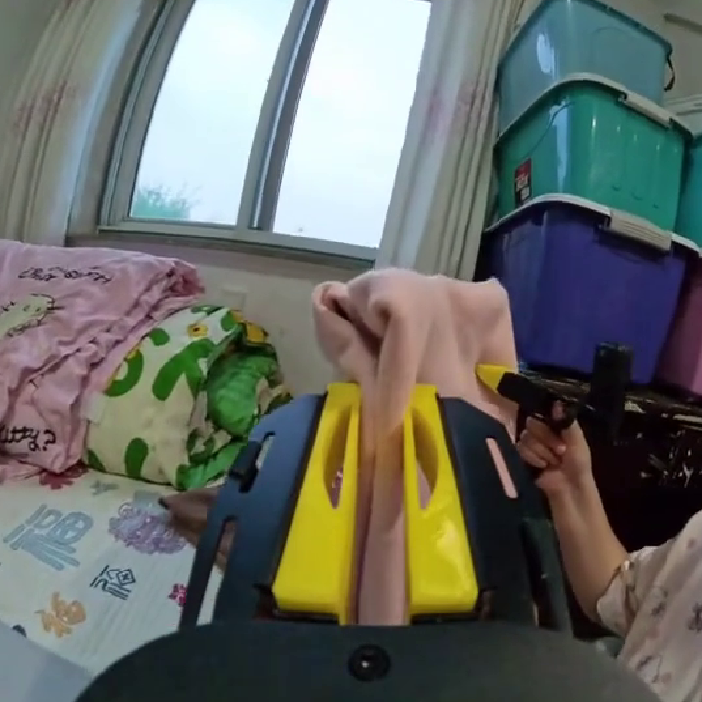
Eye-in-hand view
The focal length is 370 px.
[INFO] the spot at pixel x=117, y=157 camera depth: 201 cm
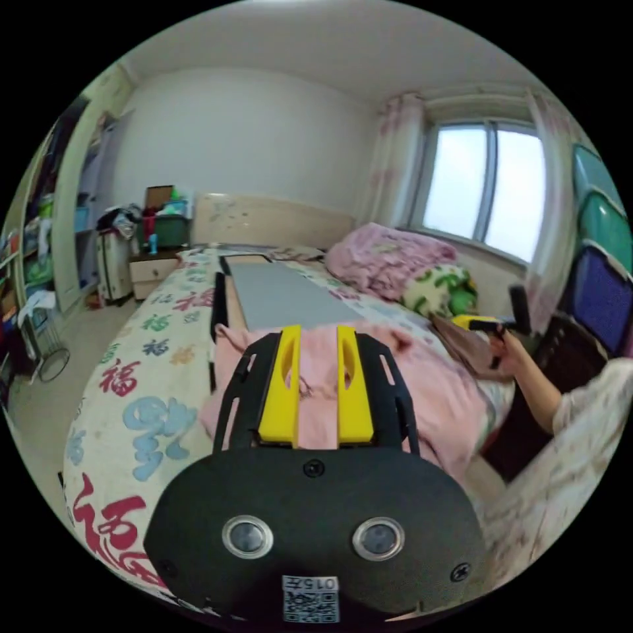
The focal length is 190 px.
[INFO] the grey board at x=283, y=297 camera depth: 109 cm
